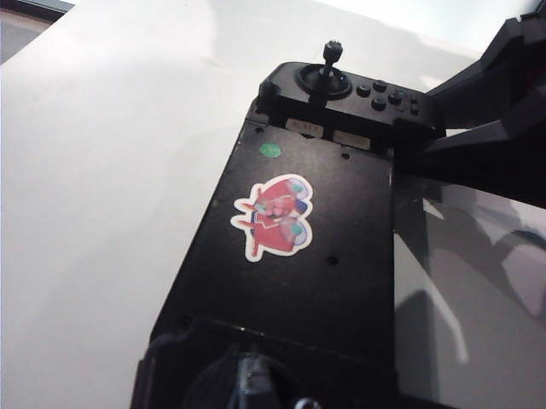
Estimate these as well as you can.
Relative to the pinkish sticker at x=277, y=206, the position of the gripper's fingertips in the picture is lower.
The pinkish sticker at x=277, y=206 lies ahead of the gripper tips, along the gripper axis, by 8 cm.
